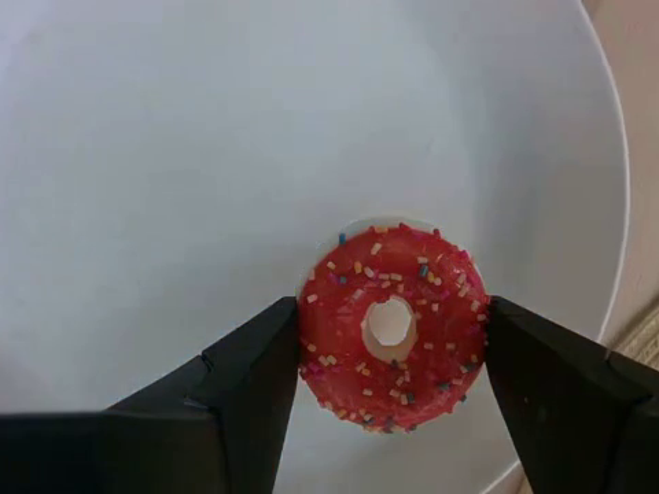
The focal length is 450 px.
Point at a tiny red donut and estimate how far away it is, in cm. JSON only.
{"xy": [389, 391], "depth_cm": 10.1}
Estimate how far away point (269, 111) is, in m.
0.130
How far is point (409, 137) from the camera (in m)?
0.131
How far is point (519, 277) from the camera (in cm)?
12.7
